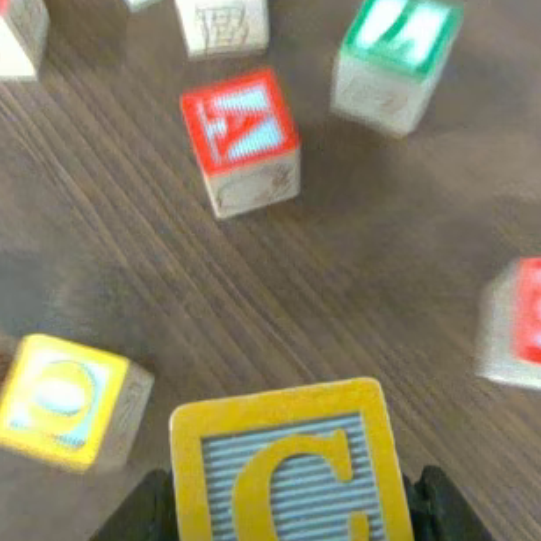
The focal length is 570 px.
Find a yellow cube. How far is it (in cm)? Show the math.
Pixel: (65, 420)
Edge pixels: (51, 462), (90, 348)
Span in the image = sqrt((90 - 51)**2 + (462 - 348)**2) = 120 px
Physical span ~ 3.1 cm
Depth = focal length * physical span / span in the image = 570 * 3.1 / 120 = 14.7 cm
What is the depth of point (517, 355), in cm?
15.1
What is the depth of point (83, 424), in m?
0.15
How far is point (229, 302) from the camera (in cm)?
19.0
